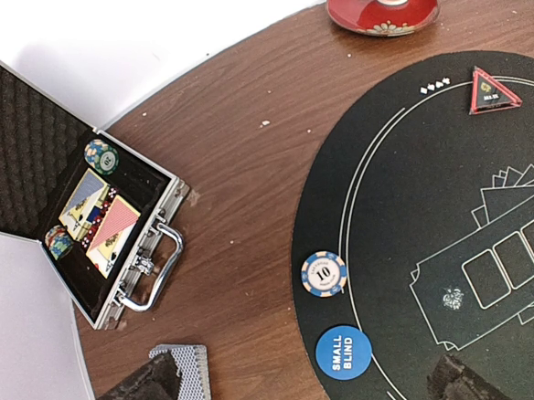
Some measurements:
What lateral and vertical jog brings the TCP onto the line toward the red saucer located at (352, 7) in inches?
2.7 right, then 8.2 up
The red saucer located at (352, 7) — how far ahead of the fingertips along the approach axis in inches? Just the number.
15.4
